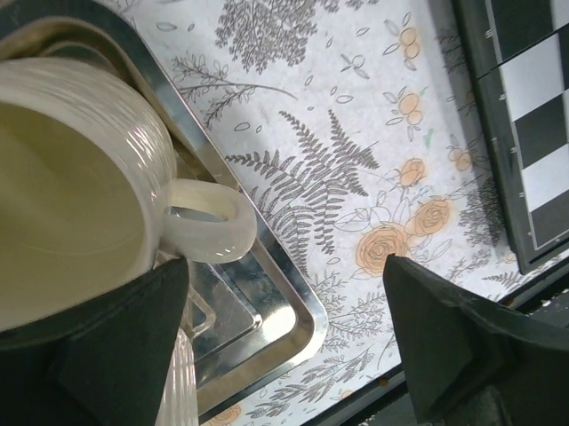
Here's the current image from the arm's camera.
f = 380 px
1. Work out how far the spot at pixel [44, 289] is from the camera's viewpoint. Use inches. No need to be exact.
7 inches
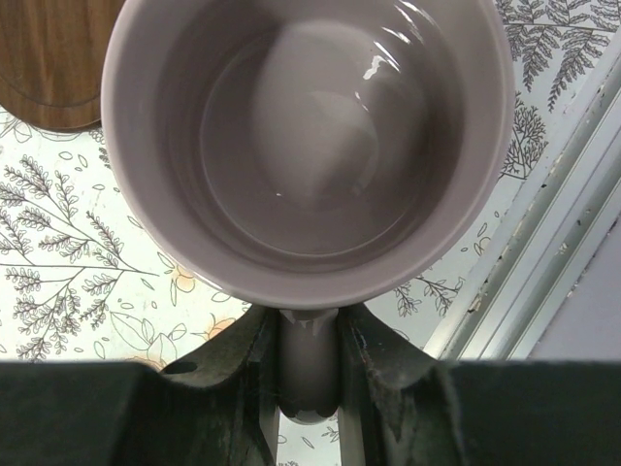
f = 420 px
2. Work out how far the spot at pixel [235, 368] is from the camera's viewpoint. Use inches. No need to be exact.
3 inches
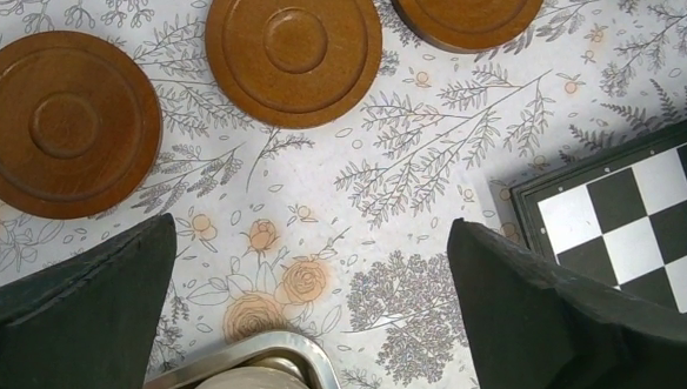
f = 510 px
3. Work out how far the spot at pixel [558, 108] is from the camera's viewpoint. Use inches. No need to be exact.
14 inches
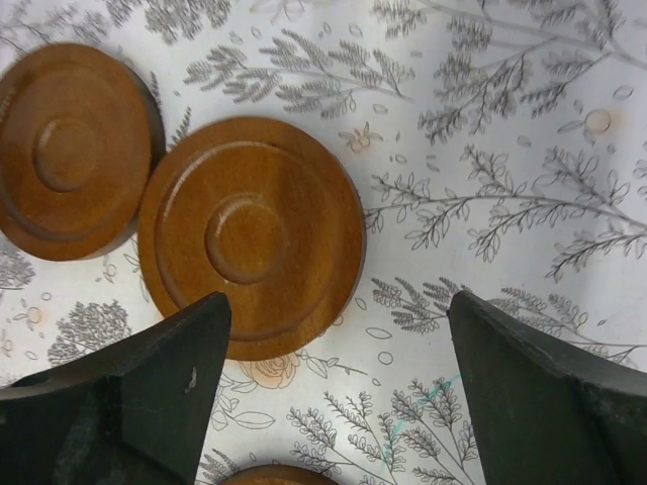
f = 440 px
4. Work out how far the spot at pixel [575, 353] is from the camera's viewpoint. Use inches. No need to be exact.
3 inches
